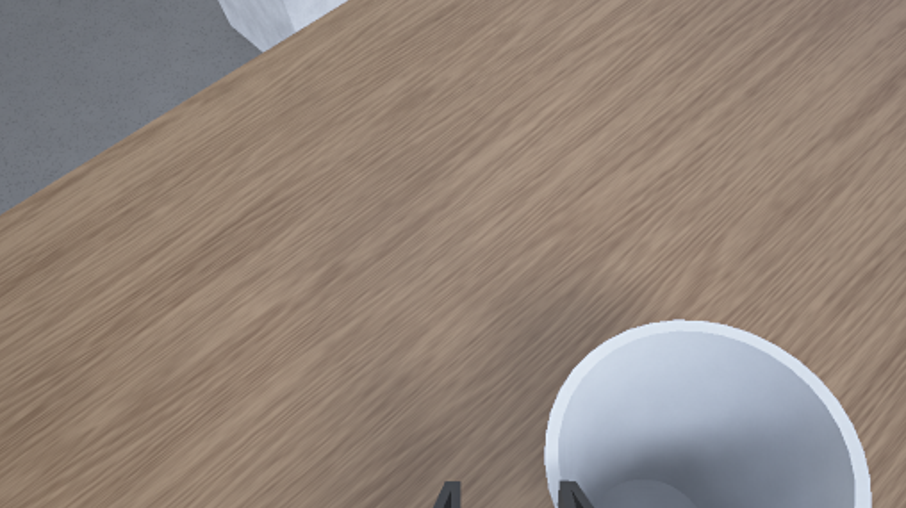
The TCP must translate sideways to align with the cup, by 7.0 centimetres right.
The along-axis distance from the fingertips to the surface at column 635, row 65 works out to 26.7 centimetres.
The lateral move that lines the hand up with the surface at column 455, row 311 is 1.3 centimetres left.
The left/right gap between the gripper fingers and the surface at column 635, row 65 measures 8.7 centimetres right.
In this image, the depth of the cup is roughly 20.4 centimetres.
